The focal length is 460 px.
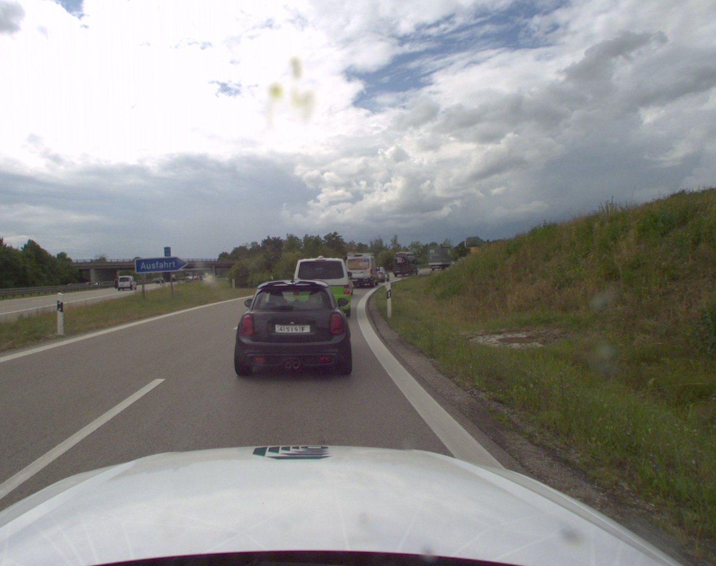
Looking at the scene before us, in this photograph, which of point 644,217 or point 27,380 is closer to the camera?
point 27,380

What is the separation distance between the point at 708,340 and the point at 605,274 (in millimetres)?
5131

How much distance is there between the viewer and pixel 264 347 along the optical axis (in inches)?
251

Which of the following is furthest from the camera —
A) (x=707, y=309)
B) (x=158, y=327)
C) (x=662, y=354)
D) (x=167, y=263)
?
(x=167, y=263)

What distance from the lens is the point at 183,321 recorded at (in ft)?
46.1

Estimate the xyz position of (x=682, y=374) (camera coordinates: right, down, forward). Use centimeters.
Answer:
(419, 118, 696)

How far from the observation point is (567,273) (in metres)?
14.0

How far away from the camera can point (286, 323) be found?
6462 mm

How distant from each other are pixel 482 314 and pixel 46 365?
11.2 meters

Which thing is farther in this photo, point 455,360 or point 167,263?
point 167,263

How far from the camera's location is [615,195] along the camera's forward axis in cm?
1600

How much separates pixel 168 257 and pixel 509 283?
2142 centimetres

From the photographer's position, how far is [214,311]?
17387 millimetres

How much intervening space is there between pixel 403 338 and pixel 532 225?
1715cm

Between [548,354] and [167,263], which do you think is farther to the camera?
[167,263]

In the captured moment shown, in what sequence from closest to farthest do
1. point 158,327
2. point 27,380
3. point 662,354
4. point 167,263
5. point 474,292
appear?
1. point 27,380
2. point 662,354
3. point 158,327
4. point 474,292
5. point 167,263

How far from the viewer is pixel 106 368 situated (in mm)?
7128

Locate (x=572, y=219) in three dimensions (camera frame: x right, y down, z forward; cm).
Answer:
(811, -249, 1967)

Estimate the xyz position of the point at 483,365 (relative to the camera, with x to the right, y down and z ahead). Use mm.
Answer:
(1774, 1205, 7328)

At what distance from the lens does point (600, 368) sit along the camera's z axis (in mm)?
7883

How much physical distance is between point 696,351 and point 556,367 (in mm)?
1785

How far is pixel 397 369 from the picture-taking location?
7295mm

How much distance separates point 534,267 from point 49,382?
49.8 ft
